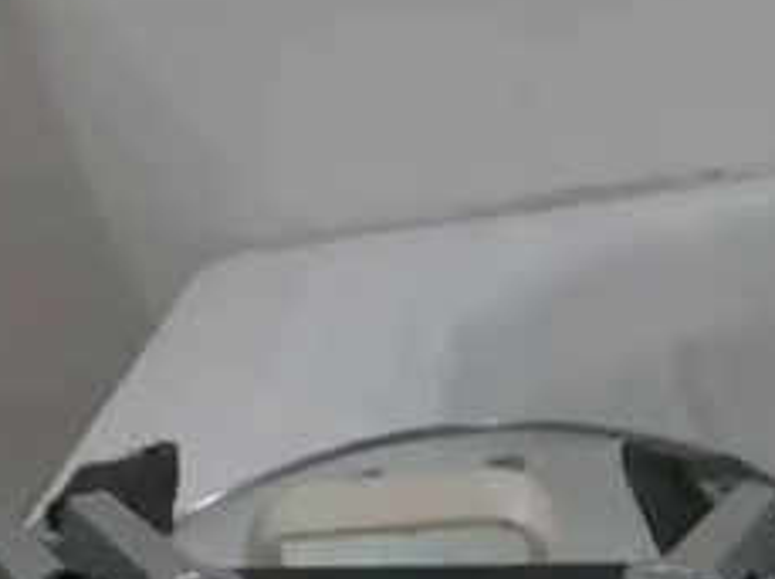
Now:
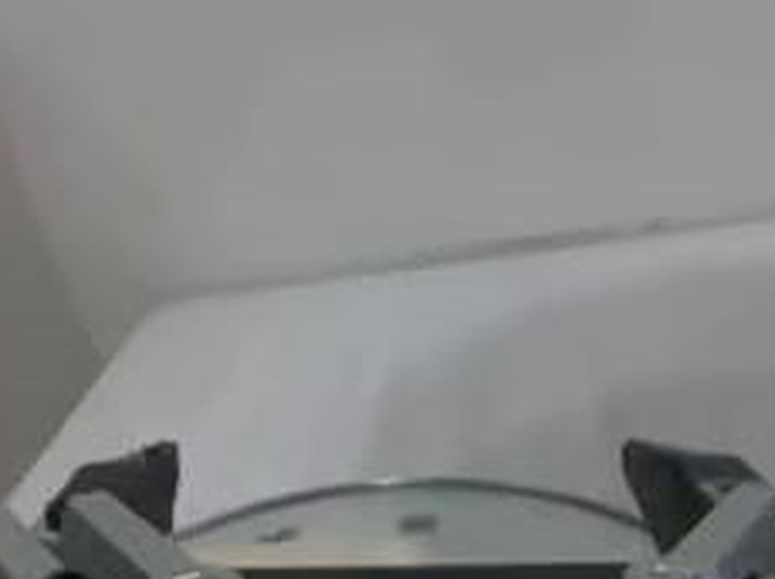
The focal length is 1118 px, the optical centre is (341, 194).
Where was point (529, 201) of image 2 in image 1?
[582, 151]
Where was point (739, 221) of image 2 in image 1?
out of view
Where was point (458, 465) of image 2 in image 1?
[531, 407]
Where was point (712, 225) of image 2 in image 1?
[767, 173]
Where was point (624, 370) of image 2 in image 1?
[691, 315]
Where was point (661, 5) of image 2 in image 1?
out of view
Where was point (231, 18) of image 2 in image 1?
out of view
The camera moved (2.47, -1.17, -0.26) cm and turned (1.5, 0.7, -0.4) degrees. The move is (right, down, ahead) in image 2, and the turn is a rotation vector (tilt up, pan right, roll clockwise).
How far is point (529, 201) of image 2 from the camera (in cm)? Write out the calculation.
In image 1: (582, 151)
Lens distortion: small
Without the rotation = (582, 151) rotated by (-1.5, -0.7, 0.4) degrees = (568, 182)
Parallax in x = 568 − 529 = 39 px
Pixels from centre = 568 − 341 = 227 px
Depth = (focal length × move right − pixels from centre × move ahead) ÷ parallax = (1118 × 2.47 − 227 × (-0.26)) ÷ 39 = (2761.46 − (-59.02)) ÷ 39 = 2820.48 ÷ 39 = 72.3 cm
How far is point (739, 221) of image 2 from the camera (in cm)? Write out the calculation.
In image 1: out of view, so can't triangulate
Estimated depth ≈ 69.5 cm
